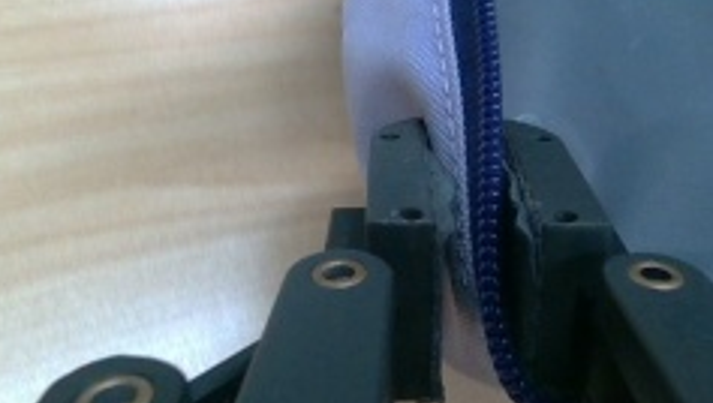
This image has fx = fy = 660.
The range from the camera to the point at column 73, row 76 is 0.208 m.
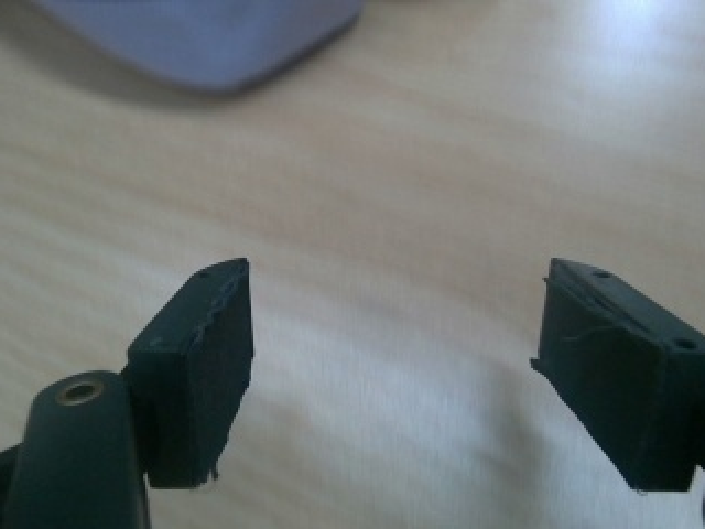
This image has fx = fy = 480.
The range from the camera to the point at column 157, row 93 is 0.194 m.
